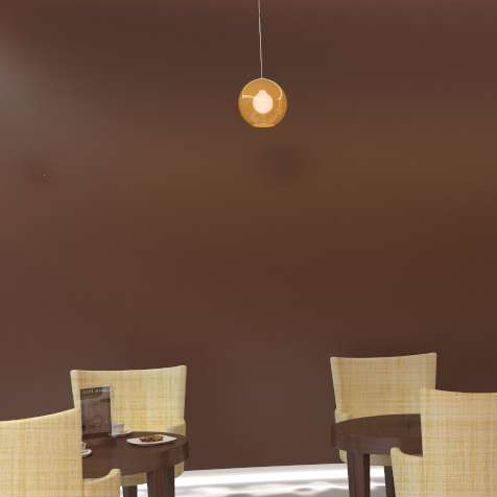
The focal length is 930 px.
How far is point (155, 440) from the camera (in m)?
5.07
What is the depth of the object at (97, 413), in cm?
503.4
